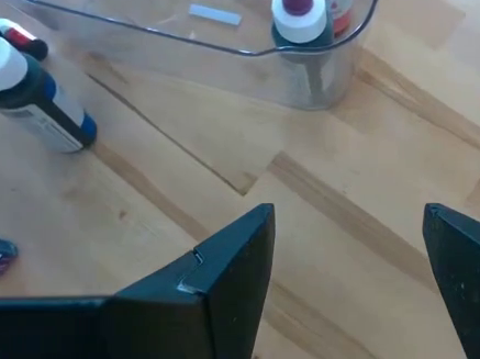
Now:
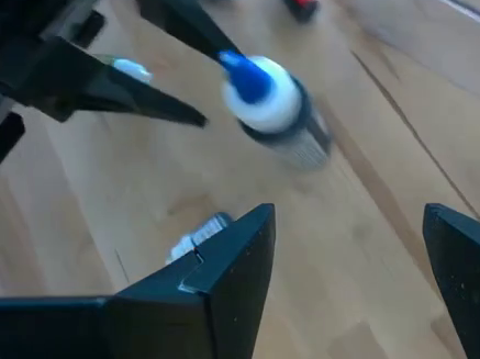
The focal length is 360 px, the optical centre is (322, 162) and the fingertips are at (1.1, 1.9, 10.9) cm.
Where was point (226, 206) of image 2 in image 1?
out of view
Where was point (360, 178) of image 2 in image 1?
[113, 169]
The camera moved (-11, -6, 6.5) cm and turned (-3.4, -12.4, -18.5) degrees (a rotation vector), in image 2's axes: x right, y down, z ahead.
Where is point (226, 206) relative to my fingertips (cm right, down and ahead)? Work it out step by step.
In image 1: out of view, so can't triangulate
Depth ≈ 23.7 cm
Right of the camera = (x − centre x) × depth / focal length = (226 − 322) × 23.7 / 360 = -6.3 cm
Down from the camera = (y − centre y) × depth / focal length = (206 − 162) × 23.7 / 360 = 2.9 cm
From the fingertips = (right, down, depth) − fingertips = (-6.3, 2.9, 23.7) − (1.1, 1.9, 10.9) = (-7.4, 1.0, 12.8) cm
Is that point where the fingertips would close? no
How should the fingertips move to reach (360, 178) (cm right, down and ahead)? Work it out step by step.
In image 1: (113, 169)
Lens distortion: small
Corrected for the turn = (113, 169) rotated by (3.4, 12.4, 18.5) degrees = (216, 99)
Parallax in x = 216 − 360 = -144 px
Pixels from centre = 216 − 322 = -106 px
Depth = (focal length × move right − pixels from centre × move ahead) / parallax = (360 × (-11) − (-106) × 6.5) / (-144) = (-3960 − (-689)) / (-144) = -3271 / (-144) = 22.7 cm
Right of the camera = (x − centre x) × depth / focal length = (360 − 322) × 22.7 / 360 = 2.4 cm
Down from the camera = (y − centre y) × depth / focal length = (178 − 162) × 22.7 / 360 = 1.0 cm
From the fingertips = (right, down, depth) − fingertips = (2.4, 1.0, 22.7) − (1.1, 1.9, 10.9) = (1.3, -0.9, 11.8) cm
Is that point where the fingertips would close? no
